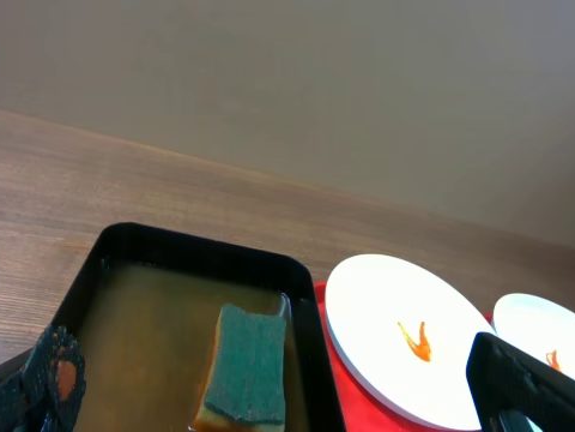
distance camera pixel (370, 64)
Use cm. 57.1
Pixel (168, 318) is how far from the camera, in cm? 31.0
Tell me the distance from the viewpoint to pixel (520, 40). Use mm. 580
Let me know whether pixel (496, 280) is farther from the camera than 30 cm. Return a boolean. true
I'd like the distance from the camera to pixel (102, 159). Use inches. 19.8
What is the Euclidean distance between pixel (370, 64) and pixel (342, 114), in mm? 82
